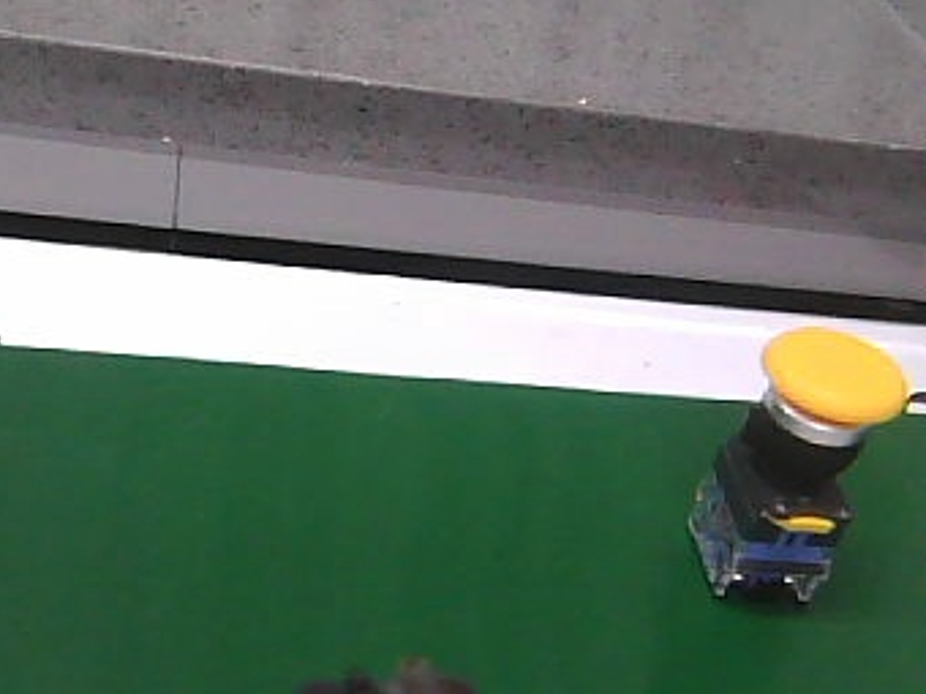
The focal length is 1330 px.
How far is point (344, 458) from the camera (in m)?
0.41
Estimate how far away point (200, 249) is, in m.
0.63
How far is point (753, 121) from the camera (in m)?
0.59
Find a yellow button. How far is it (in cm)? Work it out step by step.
Pixel: (842, 379)
Edges: (763, 353), (905, 401)
Size in the image = sqrt((905 - 763)^2 + (401 - 353)^2) = 150 px
Actual size: about 3.8 cm
Depth = focal length * actual size / size in the image = 1330 * 3.8 / 150 = 33.7 cm
